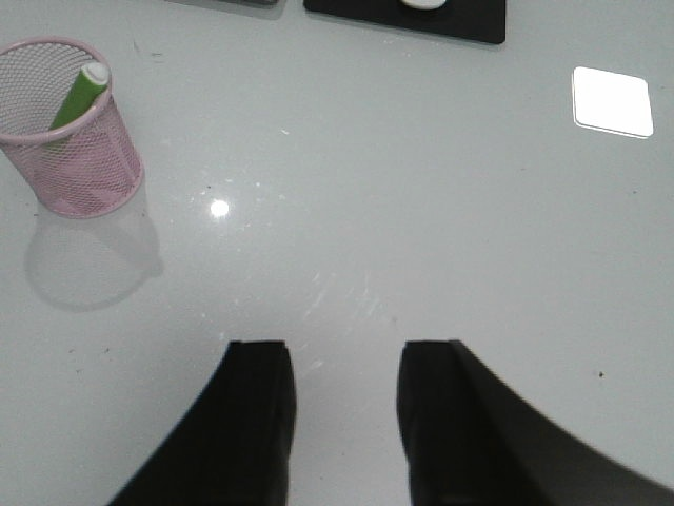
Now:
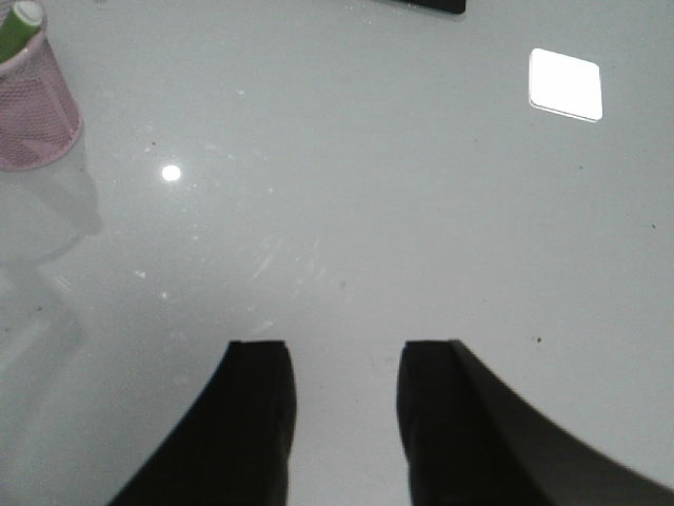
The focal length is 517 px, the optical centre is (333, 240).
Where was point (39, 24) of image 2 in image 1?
[105, 83]
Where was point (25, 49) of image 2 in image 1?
[94, 106]
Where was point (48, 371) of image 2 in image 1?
[117, 408]
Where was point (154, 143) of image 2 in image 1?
[209, 187]
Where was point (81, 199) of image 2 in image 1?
[144, 242]
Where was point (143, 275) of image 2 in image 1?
[203, 312]
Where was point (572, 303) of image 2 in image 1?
[637, 326]
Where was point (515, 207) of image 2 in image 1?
[569, 229]
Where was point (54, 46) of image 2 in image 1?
[118, 102]
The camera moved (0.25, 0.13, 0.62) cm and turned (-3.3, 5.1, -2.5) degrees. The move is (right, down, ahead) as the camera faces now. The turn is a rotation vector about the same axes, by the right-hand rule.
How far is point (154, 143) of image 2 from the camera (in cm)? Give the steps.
In image 1: (209, 187)
Lens distortion: small
Without the rotation = (209, 187) rotated by (3.3, -5.1, 2.5) degrees = (161, 148)
Disparity in x = 161 - 154 = 7 px, too small to triangulate
Depth by eye: about 40.3 cm
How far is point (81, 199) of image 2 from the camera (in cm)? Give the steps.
In image 1: (144, 242)
Lens distortion: small
Without the rotation = (144, 242) rotated by (3.3, -5.1, 2.5) degrees = (90, 202)
Disparity in x = 90 - 81 = 9 px, too small to triangulate
Depth by eye: about 37.3 cm
